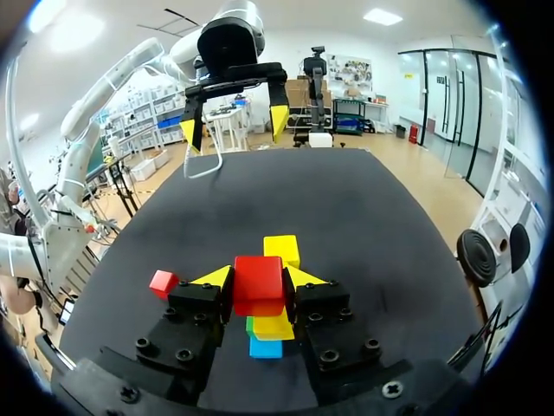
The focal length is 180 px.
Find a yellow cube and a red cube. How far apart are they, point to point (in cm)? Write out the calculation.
Yellow cube: pixel (283, 246), depth: about 15.9 cm
Red cube: pixel (164, 281), depth: about 19.4 cm
Difference in the image plane: about 15.8 cm
Depth difference = 19.4 - 15.9 = 3.5 cm
Straight-line distance = sqrt(difference in the image plane^2 + depth difference^2) = sqrt(15.8^2 + 3.5^2) = 16.2 cm
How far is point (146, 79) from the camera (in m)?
3.24
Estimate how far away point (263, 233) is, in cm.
29.7
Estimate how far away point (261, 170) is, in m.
0.49
